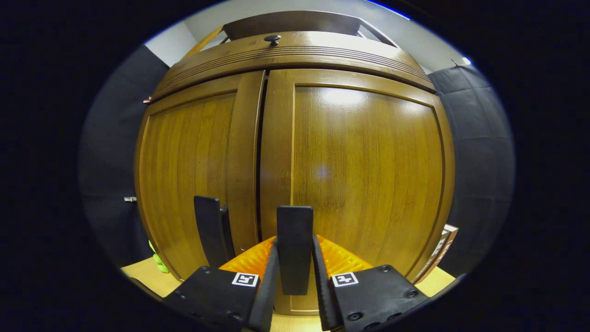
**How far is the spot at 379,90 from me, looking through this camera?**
14.2 cm.

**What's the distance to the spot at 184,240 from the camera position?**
15.6 cm.

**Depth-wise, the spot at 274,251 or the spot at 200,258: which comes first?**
The spot at 274,251.

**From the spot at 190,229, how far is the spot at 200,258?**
6.2 cm.

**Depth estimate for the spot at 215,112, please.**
15.5 cm.

